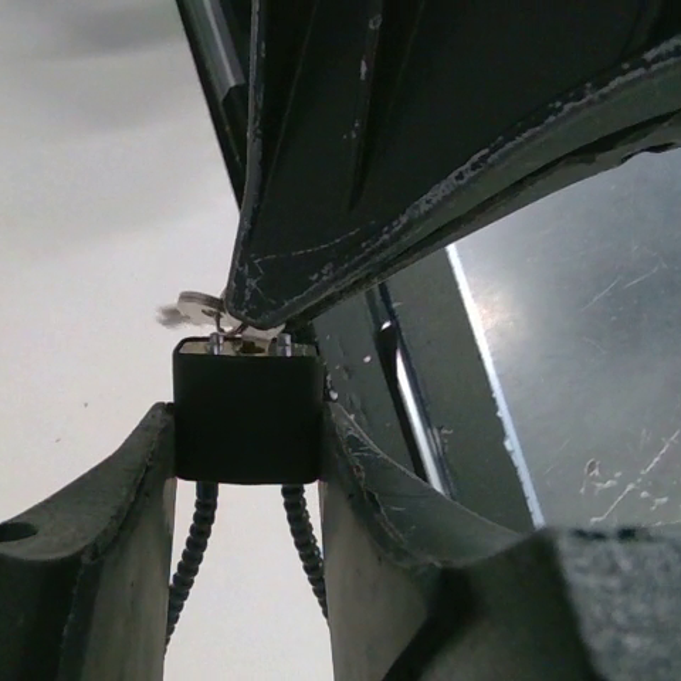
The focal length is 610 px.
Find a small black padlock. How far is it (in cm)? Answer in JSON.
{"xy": [247, 386], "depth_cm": 13.2}
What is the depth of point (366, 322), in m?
0.387
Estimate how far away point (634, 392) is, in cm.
47.6
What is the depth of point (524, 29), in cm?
8.6
